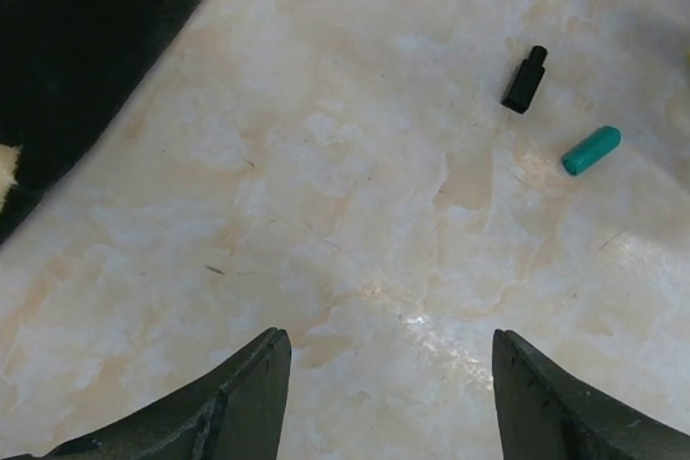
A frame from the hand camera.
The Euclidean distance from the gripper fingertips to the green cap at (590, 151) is 7.5 inches.
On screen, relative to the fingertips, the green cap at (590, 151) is higher.
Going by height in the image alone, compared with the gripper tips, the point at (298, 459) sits lower.
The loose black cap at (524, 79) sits 7.6 inches from the gripper's fingertips.
